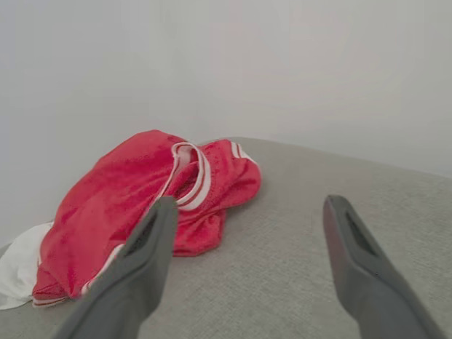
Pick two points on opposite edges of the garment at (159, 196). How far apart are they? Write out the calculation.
Actual size ≈ 22.1 cm
Opposite edges: (45, 237), (255, 163)
Size in pixels = sqrt((255 - 45)^2 + (237 - 163)^2) = 223 px
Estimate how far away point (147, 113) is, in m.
1.01
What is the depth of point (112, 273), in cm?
8.0
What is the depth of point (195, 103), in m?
0.90
